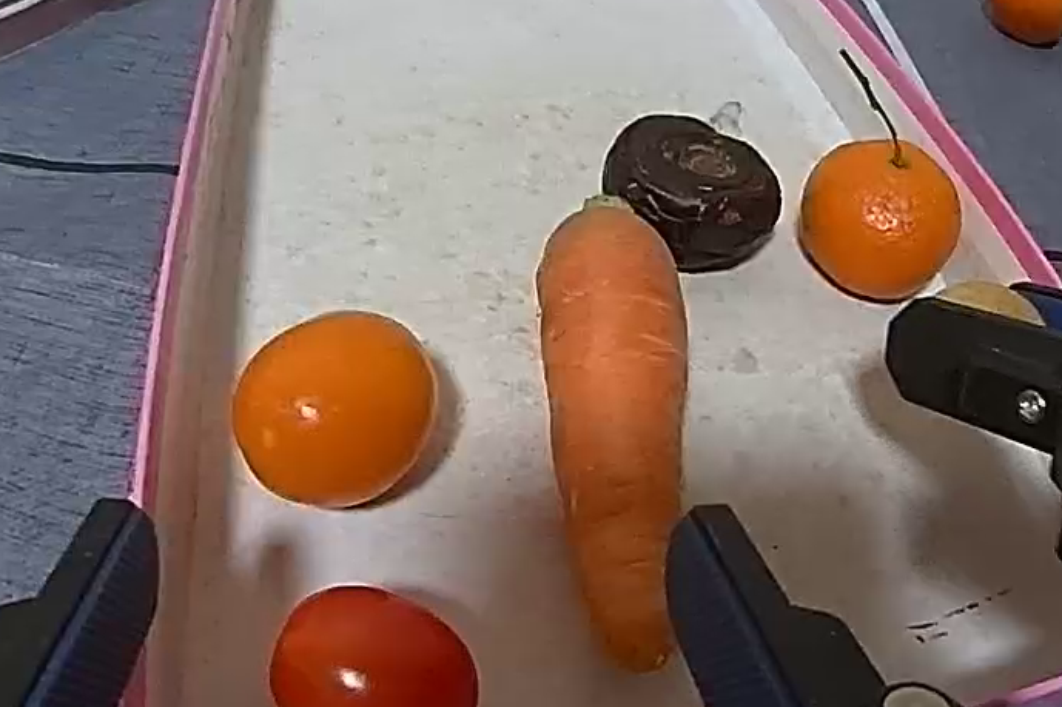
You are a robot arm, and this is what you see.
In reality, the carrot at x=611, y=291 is 1 inch wide.
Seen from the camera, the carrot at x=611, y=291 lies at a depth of 7 inches.
